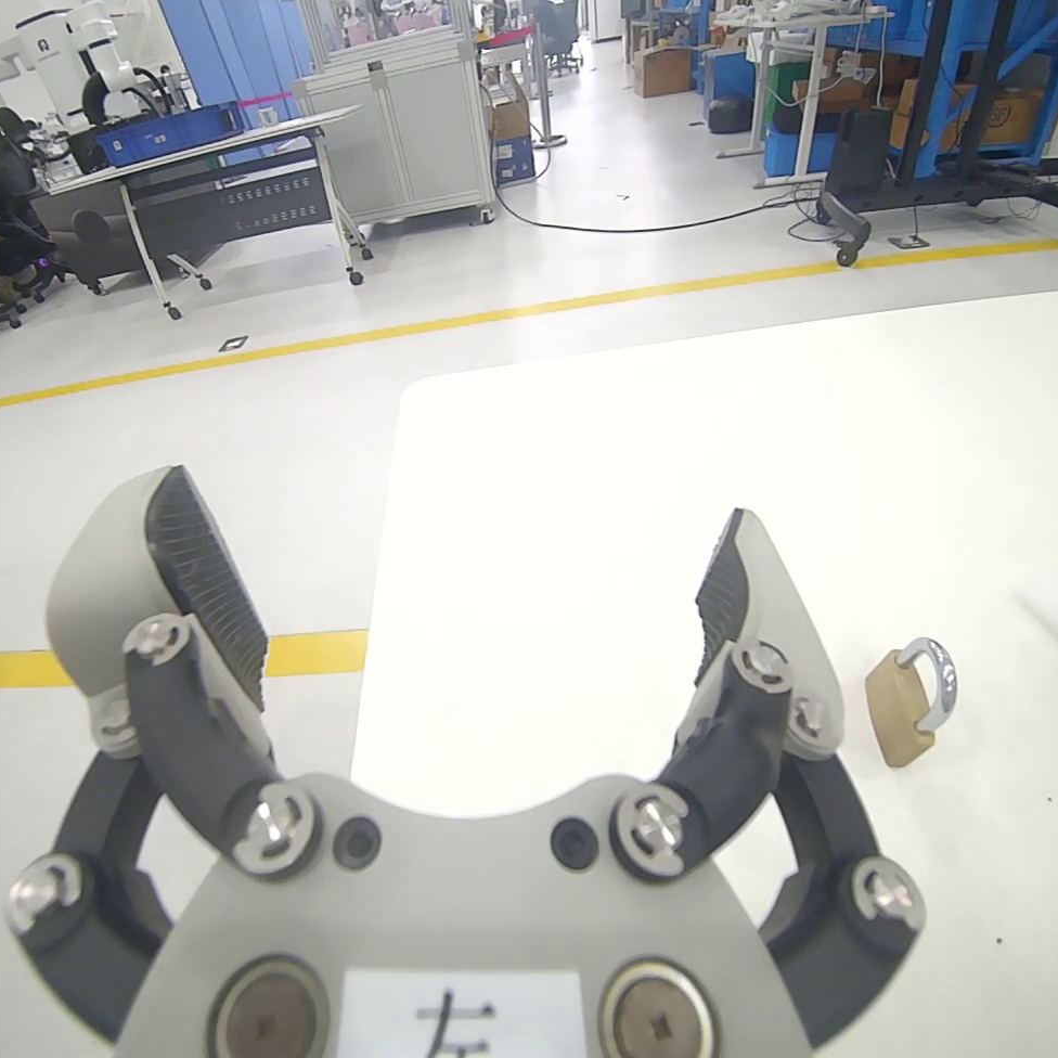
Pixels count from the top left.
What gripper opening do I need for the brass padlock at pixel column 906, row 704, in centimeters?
Approximately 4.1 centimeters.

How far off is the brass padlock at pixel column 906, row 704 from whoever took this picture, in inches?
Approximately 9.3 inches.

